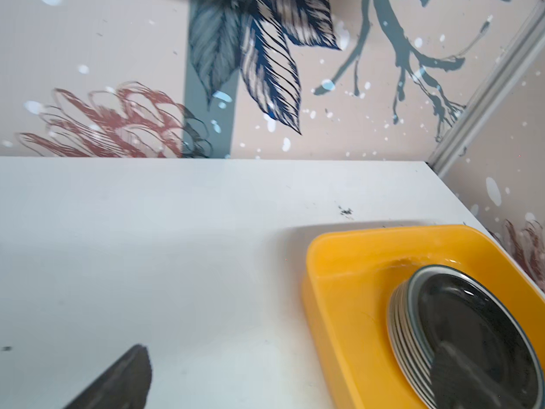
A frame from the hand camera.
Q: distance from camera to the yellow plastic bin near (x=359, y=264)?
A. 43.5 cm
B. 86.1 cm
C. 170.2 cm
D. 22.0 cm
A: A.
Q: Which way should I jog the tool to line it up with the yellow plastic bin near (x=359, y=264), left or right?
A. left
B. right
A: B.
